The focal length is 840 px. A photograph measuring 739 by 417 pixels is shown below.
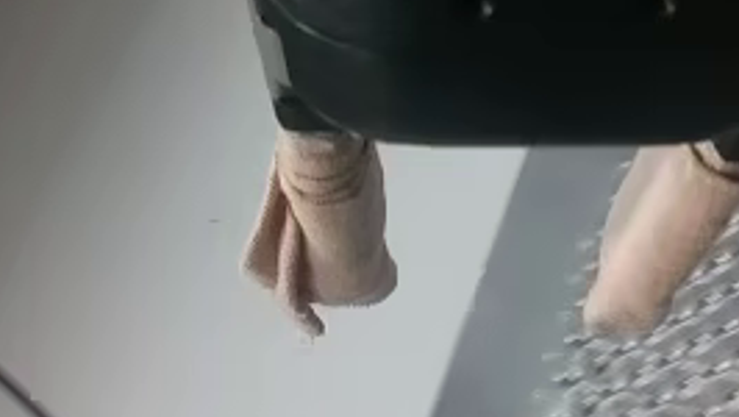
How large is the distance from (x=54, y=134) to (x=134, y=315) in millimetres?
566

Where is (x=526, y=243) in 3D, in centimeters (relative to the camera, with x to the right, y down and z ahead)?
(7.9, 1.7, 42.0)

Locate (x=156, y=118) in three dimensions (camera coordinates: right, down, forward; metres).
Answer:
(-0.421, -0.180, 1.742)

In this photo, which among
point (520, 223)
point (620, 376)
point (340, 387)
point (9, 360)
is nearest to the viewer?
point (620, 376)

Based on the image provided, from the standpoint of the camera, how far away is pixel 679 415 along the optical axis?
34.4cm

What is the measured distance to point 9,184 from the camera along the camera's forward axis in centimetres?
186.0

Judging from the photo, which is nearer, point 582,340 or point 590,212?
point 582,340

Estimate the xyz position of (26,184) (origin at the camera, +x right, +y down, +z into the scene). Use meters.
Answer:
(-0.705, -0.048, 1.832)

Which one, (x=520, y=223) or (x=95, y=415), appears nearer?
(x=520, y=223)

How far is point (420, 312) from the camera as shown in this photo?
1.240 metres

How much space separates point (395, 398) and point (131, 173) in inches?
30.65

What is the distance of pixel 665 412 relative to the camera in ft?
1.138

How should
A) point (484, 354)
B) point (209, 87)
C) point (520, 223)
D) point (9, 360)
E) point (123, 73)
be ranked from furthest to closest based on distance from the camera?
1. point (123, 73)
2. point (209, 87)
3. point (9, 360)
4. point (520, 223)
5. point (484, 354)

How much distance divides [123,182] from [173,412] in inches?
20.66

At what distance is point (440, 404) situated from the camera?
39.9 centimetres

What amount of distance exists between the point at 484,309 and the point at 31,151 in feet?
5.483

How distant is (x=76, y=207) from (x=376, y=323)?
75.9 centimetres

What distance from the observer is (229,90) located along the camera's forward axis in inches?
66.30

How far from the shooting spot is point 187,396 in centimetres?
136.5

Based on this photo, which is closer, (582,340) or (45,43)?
(582,340)

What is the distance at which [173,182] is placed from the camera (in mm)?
1626

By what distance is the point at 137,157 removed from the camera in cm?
171.0

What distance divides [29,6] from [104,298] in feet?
3.229
